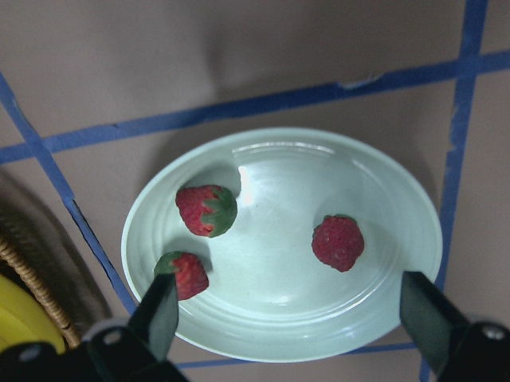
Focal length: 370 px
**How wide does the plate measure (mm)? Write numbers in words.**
one hundred ninety-two millimetres

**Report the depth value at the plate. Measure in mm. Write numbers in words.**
two hundred seventy millimetres

